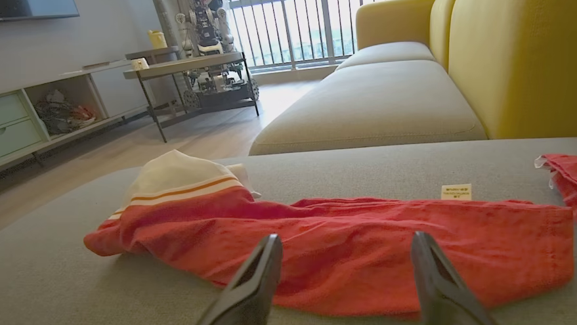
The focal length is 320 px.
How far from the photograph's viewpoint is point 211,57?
2.432m

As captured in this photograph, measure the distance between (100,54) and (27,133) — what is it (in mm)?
1186

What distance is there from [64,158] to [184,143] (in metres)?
0.870

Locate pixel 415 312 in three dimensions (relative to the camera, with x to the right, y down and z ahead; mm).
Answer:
(85, 101, 198)

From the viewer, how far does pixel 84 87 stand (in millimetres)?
2615

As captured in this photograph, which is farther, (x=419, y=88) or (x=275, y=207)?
(x=419, y=88)

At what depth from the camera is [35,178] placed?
2147 millimetres

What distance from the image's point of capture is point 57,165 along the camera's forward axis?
2343 millimetres

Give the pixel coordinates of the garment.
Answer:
[381, 215]

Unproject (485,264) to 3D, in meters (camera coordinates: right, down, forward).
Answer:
(0.131, 0.067, 0.192)

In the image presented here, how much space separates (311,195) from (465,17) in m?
1.078

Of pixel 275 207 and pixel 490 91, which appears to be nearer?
pixel 275 207

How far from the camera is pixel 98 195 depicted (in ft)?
1.819

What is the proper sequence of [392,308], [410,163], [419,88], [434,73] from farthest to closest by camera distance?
[434,73] → [419,88] → [410,163] → [392,308]

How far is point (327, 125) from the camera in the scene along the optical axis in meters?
0.774

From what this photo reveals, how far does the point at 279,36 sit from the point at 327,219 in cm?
425.3

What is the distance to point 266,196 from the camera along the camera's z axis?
0.397 metres

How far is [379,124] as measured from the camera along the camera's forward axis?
72.7cm
